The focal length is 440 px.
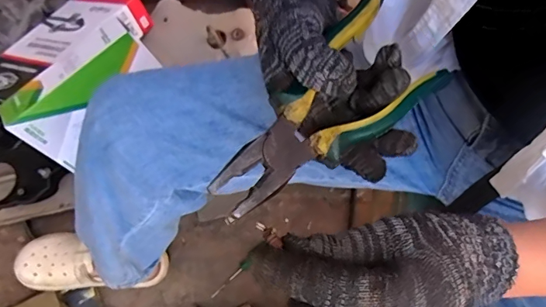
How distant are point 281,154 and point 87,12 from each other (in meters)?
0.814

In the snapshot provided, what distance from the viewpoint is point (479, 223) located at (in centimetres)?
23.9

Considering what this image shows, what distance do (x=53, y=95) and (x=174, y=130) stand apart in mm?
351

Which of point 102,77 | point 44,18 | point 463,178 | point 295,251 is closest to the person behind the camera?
point 295,251

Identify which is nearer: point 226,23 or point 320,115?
point 320,115

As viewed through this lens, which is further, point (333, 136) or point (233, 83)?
point (233, 83)

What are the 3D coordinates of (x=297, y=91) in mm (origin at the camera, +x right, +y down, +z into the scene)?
(17, -39, 284)

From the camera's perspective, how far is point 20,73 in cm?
86.3

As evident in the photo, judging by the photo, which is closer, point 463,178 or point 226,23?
point 463,178

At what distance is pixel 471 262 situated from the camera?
0.710ft

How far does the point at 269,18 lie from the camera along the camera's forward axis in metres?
0.287

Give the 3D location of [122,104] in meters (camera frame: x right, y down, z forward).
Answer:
(-0.155, -0.050, 0.497)

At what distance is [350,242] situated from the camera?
0.735ft

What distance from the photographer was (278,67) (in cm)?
29.7

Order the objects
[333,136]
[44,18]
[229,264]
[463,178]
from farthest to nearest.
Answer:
[44,18] > [229,264] > [463,178] > [333,136]

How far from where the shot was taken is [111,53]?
29.98 inches

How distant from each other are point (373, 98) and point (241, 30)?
681mm

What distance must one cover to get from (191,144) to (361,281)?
34.0 cm

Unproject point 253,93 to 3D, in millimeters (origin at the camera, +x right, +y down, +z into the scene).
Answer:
(-19, -65, 500)

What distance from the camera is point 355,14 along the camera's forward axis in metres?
0.313

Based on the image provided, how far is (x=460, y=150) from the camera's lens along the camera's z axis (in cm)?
43.4

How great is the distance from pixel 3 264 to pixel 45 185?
190 millimetres

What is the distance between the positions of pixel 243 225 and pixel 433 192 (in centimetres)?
47.9
